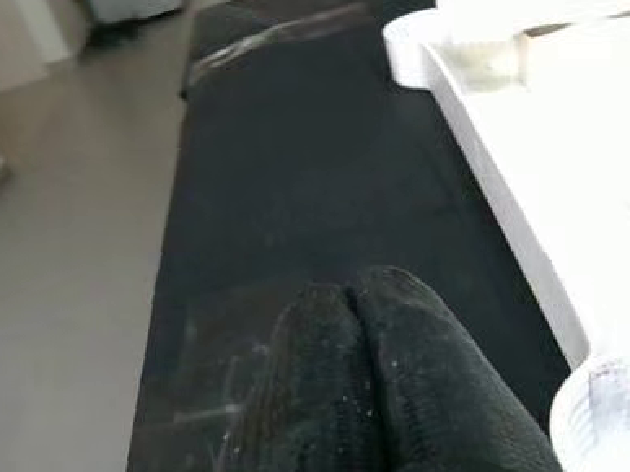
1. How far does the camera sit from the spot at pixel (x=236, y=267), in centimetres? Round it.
31cm
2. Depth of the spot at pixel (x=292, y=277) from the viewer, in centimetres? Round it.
30cm
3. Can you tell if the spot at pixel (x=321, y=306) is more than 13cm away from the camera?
nope
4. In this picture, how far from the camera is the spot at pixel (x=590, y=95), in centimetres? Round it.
35cm
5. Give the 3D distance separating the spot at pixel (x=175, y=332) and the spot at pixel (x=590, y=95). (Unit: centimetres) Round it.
24cm
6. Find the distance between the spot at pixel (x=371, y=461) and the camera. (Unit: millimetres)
63mm
